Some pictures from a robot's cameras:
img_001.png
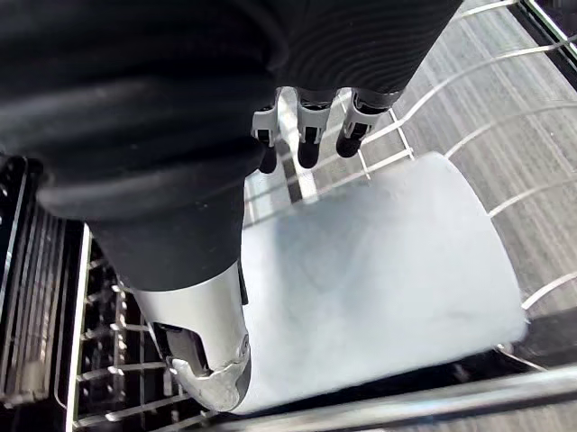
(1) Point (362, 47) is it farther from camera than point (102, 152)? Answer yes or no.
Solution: Yes
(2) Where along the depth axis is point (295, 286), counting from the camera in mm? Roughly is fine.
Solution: 167
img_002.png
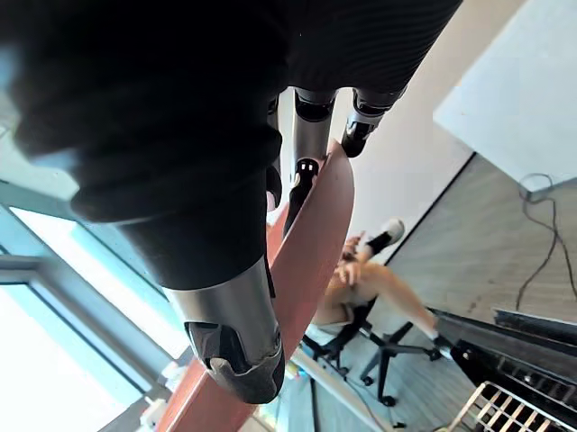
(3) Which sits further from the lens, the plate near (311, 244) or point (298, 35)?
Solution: plate near (311, 244)
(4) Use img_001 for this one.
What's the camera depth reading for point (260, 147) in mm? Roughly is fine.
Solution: 59
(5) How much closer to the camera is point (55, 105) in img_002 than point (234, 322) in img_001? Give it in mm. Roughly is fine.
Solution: 34
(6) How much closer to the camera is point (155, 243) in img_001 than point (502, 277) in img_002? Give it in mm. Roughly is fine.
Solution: 1203
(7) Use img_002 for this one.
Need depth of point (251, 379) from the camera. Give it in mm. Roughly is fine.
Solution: 85
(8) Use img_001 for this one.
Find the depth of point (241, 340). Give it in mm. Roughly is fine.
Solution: 83
